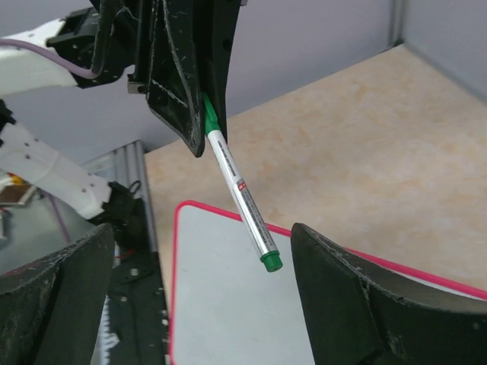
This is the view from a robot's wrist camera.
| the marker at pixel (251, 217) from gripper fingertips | 3.9 cm. |
